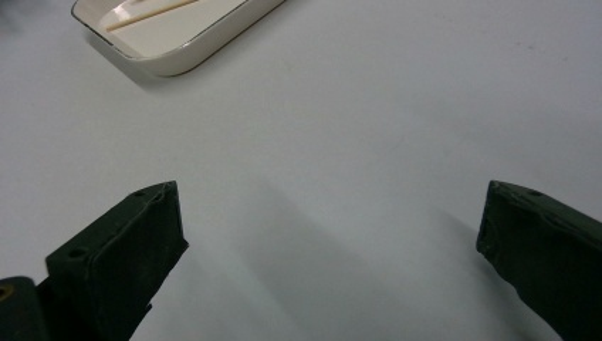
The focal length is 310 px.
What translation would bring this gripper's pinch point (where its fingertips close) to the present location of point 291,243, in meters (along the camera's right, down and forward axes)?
(-0.012, 0.018, 0.001)

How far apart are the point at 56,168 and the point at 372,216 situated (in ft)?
0.543

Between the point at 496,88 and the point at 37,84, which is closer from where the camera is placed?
the point at 496,88

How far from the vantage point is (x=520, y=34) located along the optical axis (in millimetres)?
149

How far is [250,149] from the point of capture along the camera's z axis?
0.143 metres

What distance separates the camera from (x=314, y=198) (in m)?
0.122

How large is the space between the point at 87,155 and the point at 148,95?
4.7 cm

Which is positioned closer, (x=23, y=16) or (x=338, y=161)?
(x=338, y=161)

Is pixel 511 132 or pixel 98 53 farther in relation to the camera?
pixel 98 53

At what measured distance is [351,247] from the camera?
0.356ft

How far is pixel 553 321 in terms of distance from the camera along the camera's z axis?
66mm

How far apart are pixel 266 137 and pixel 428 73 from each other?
83mm

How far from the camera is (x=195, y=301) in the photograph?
109 mm

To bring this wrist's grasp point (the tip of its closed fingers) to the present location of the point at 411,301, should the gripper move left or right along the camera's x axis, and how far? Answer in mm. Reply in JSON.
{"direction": "right", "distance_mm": 26}

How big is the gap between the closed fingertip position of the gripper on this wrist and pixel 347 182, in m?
0.015

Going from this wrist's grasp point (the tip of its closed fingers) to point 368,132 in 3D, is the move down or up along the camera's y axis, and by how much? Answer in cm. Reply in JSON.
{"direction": "up", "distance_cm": 2.5}

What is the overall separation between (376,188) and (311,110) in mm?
52

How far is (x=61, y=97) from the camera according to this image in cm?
20.0

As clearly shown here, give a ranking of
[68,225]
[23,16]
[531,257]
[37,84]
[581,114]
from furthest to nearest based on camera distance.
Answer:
1. [23,16]
2. [37,84]
3. [68,225]
4. [581,114]
5. [531,257]

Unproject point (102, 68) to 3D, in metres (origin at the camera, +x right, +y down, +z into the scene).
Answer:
(-0.135, -0.070, 0.210)

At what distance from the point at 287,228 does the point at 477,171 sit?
0.075 metres

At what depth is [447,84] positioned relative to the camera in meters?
0.140

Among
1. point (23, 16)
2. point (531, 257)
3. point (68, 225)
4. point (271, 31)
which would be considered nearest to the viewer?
point (531, 257)

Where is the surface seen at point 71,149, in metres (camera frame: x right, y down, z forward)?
(-0.126, -0.012, 0.169)

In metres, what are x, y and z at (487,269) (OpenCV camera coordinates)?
(0.059, 0.031, 0.096)

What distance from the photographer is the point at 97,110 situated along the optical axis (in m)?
0.184

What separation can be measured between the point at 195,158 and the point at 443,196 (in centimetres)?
10.9
